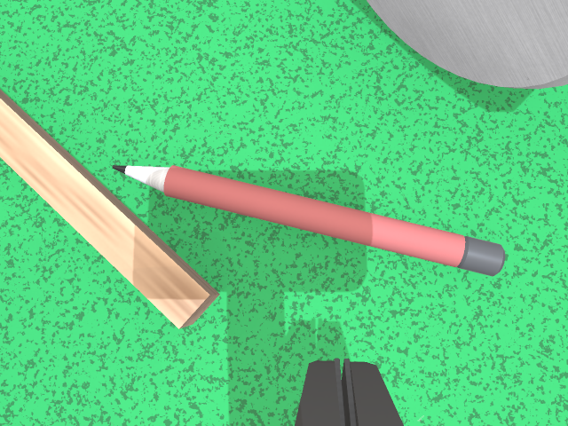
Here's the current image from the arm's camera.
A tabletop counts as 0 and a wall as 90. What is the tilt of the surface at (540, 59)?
approx. 90 deg

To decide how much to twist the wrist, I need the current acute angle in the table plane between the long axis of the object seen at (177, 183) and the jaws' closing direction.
approx. 13 deg

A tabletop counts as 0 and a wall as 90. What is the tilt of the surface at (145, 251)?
approx. 0 deg

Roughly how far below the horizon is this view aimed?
approx. 81 deg

